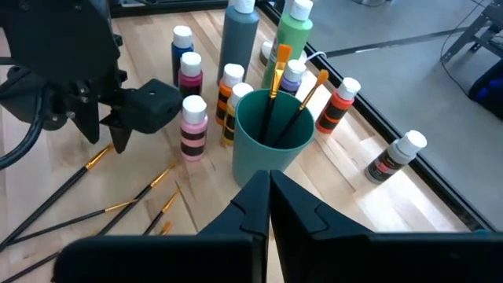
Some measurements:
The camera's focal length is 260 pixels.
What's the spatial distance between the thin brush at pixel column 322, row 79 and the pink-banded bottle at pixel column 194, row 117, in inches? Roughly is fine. Approx. 6 inches
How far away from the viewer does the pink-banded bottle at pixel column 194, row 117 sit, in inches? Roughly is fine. Approx. 11 inches
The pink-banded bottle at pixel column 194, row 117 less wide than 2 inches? Yes
